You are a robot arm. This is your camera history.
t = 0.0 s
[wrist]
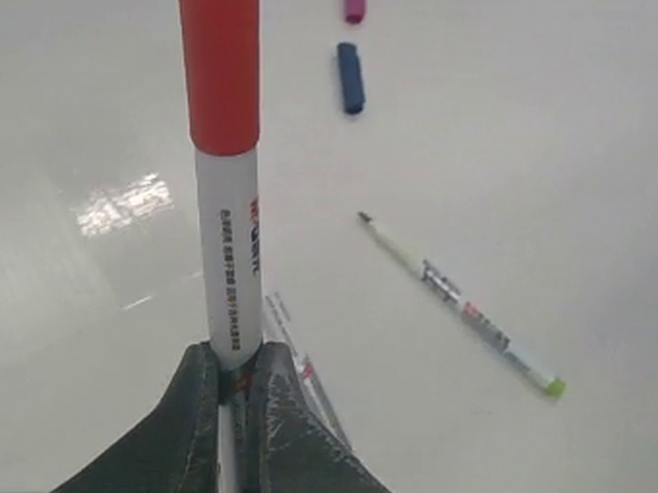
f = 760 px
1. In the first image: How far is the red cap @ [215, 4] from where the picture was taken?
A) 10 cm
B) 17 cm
A) 10 cm
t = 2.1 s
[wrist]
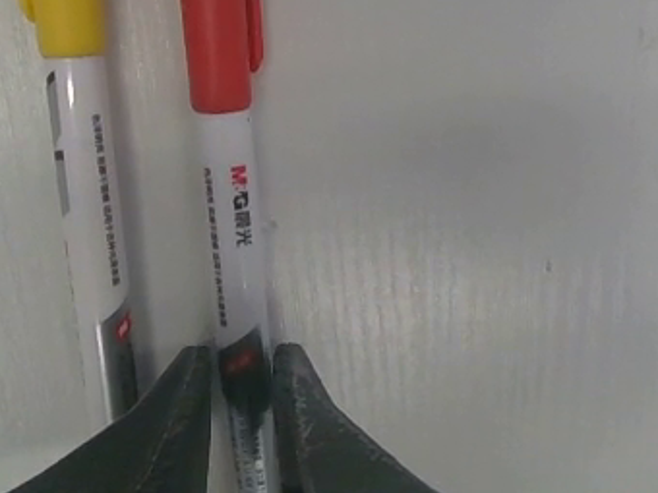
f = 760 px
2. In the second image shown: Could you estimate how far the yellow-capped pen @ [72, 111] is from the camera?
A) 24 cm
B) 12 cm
B) 12 cm
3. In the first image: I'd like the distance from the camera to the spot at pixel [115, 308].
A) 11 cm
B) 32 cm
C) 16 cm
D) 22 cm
B) 32 cm
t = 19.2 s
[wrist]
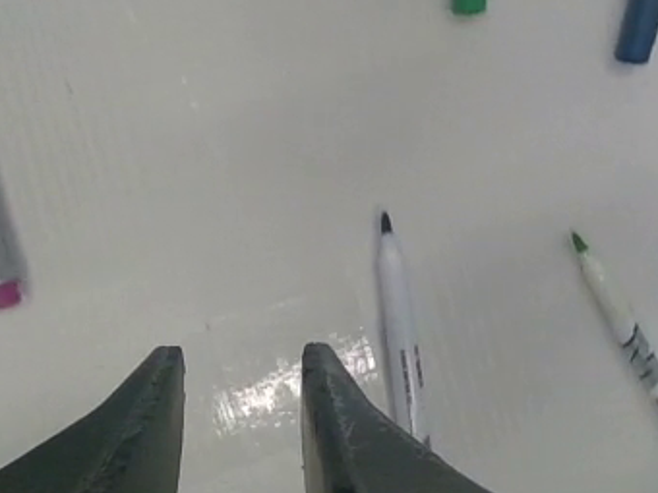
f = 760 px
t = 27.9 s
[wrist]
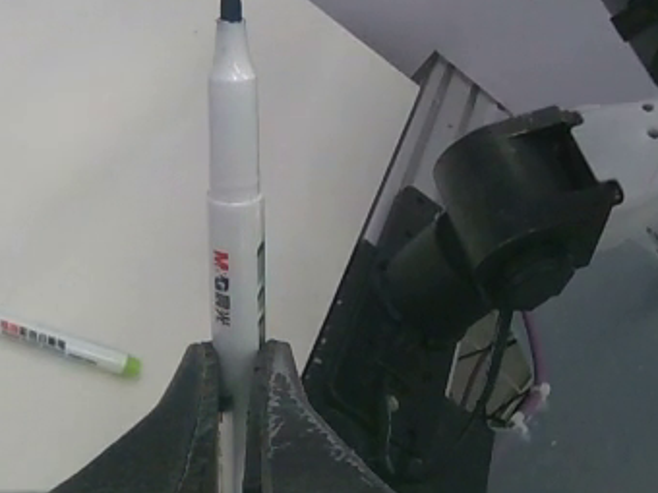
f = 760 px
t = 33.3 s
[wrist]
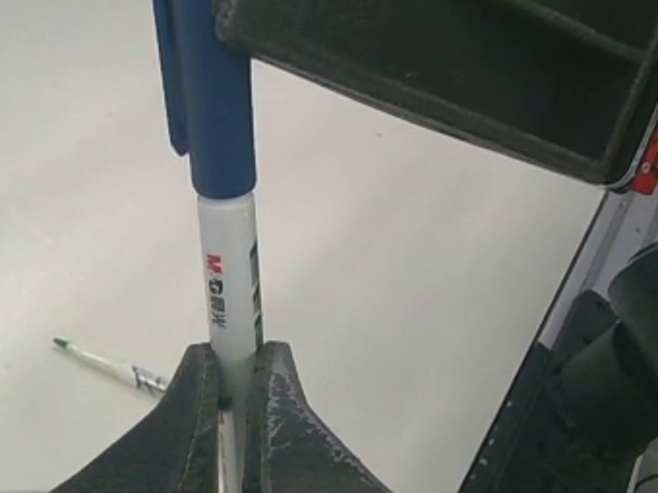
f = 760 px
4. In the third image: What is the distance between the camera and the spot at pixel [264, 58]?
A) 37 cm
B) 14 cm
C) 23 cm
C) 23 cm
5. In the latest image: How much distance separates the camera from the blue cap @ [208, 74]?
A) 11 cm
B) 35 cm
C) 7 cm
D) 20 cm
A) 11 cm
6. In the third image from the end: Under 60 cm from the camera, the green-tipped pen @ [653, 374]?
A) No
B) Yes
B) Yes
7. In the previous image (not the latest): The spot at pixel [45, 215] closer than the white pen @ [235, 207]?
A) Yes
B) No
B) No
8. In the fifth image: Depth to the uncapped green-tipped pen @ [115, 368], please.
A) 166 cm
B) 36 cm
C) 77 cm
B) 36 cm
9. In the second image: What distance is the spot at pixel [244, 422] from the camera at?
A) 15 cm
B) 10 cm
A) 15 cm
